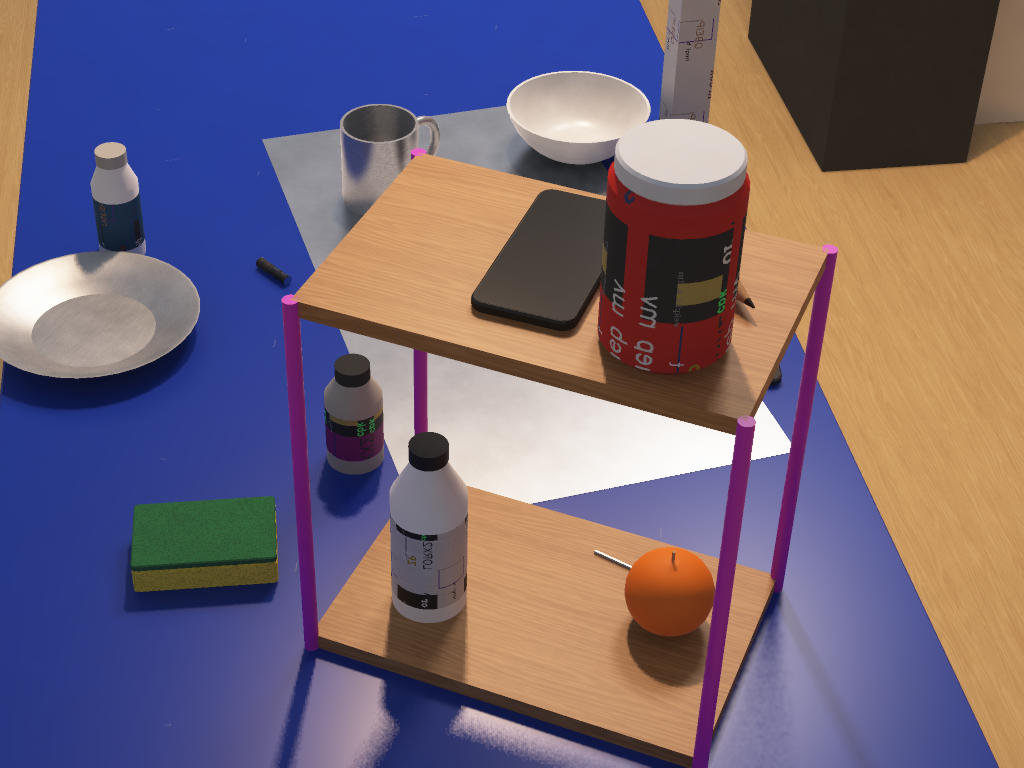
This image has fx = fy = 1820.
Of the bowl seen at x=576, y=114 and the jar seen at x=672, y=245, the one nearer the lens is the jar.
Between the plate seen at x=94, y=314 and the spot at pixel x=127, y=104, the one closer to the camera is the plate seen at x=94, y=314.
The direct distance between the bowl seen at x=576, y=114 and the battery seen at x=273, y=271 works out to 0.44m.
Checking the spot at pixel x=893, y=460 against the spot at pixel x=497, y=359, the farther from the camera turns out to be the spot at pixel x=893, y=460.
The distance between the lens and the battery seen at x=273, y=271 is 1.79m.
